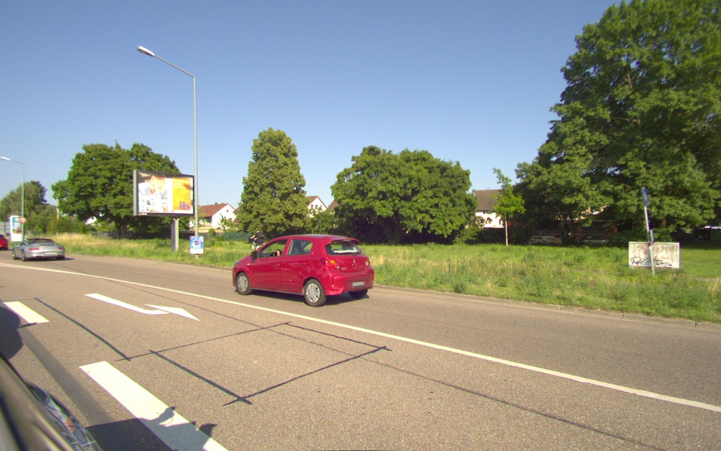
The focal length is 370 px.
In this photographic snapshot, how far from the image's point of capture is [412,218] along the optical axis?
118ft

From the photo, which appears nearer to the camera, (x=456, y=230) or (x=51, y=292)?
(x=51, y=292)

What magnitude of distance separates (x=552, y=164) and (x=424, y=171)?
12.4 m

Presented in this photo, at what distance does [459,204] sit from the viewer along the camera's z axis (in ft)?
122

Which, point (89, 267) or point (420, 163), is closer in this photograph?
point (89, 267)

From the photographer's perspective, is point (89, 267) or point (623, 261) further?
point (89, 267)

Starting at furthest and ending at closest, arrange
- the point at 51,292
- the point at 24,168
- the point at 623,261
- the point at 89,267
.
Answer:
the point at 24,168 > the point at 89,267 > the point at 623,261 > the point at 51,292

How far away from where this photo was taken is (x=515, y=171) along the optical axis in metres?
34.8

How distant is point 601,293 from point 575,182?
23876 millimetres

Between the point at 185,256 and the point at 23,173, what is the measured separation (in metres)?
30.9

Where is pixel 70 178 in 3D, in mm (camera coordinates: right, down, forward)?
(-39270, -6145, 51785)

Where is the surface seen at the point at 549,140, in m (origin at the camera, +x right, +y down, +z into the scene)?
(18.18, -7.58, 35.01)

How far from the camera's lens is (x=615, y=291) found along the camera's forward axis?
332 inches

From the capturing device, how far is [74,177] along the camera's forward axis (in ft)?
169

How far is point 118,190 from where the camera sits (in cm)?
5246

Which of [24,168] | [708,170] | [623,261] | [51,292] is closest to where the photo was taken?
[51,292]

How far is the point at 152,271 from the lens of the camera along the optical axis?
51.4 ft

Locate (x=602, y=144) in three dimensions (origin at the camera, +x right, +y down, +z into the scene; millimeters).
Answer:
(21648, -6762, 32802)

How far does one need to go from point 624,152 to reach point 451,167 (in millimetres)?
14022

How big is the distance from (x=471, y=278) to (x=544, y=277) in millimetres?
1968

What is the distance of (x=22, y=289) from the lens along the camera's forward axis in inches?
400

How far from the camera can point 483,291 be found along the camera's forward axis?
28.9 feet

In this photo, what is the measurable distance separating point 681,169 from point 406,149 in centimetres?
2349
